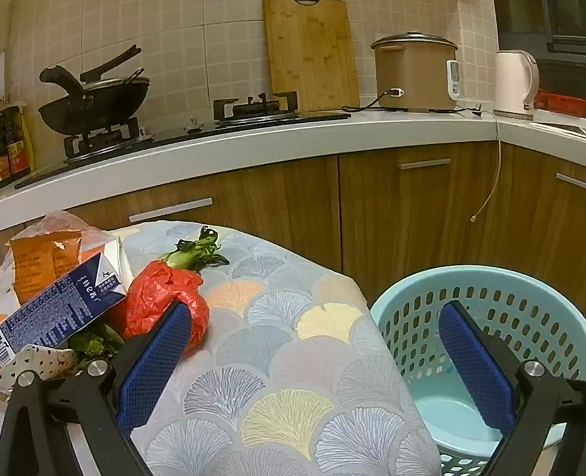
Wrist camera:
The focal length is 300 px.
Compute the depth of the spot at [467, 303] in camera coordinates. 35.7 centimeters
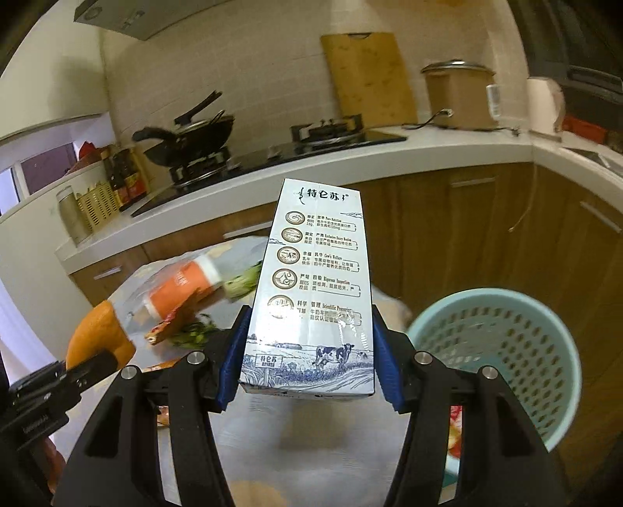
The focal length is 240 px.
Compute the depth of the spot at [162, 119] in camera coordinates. 78.3 centimeters
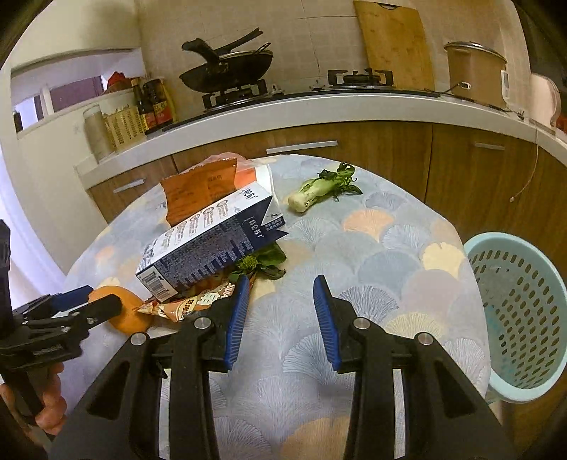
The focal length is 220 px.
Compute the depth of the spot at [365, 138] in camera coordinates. 39.3 centimeters
